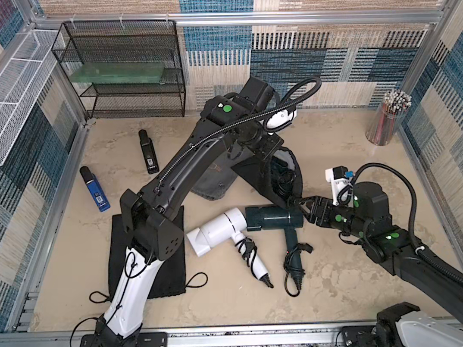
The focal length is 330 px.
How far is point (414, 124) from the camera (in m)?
1.167
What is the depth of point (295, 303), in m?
0.815
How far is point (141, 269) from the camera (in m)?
0.584
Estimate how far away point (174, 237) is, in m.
0.561
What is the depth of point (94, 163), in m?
1.099
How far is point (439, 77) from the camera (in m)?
1.024
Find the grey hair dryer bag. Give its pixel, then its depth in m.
(213, 182), 1.028 m
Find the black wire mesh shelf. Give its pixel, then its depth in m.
(116, 68), 1.089 m
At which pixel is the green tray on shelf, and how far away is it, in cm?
(95, 73), 100.6 cm
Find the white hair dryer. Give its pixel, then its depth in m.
(216, 228), 0.889 m
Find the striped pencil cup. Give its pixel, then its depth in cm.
(381, 130), 108.0 cm
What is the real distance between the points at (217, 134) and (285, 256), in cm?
47.0
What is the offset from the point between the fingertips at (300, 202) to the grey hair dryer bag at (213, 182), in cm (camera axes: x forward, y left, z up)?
18.4, 23.3, 2.9
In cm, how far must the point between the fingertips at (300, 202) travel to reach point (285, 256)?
15.0
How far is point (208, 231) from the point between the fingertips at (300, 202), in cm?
25.6
